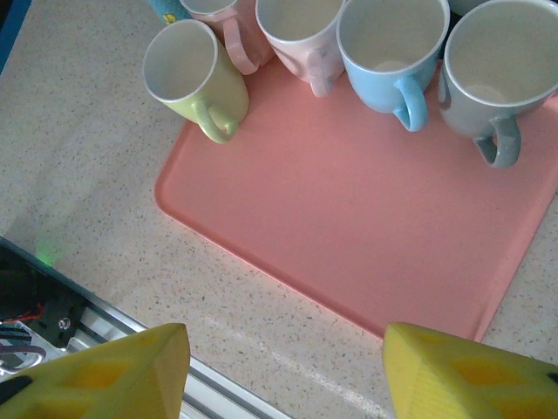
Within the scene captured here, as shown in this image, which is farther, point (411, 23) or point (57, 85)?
point (57, 85)

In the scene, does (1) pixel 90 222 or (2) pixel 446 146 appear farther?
(1) pixel 90 222

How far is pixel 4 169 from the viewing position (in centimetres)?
52.7

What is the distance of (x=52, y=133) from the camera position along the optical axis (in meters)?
0.50

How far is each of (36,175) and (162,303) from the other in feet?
0.96

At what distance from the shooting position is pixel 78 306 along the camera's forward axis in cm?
43.3

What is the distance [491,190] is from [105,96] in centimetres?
49.7

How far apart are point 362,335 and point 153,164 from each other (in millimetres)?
322

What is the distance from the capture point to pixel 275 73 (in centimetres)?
39.8

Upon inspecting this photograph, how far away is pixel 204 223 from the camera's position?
1.311 feet

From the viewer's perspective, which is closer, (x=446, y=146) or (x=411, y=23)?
(x=411, y=23)

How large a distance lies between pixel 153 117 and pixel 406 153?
0.32 meters

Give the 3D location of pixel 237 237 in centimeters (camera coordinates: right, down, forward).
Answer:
(-4.8, 2.8, 38.4)

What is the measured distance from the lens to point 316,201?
1.186ft

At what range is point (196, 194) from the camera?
408mm

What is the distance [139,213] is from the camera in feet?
1.42

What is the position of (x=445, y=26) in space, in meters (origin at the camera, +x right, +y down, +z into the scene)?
(0.118, -0.134, 0.243)

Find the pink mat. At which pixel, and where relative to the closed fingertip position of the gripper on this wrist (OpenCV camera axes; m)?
[366, 227], offset (0.085, -0.020, 0.249)
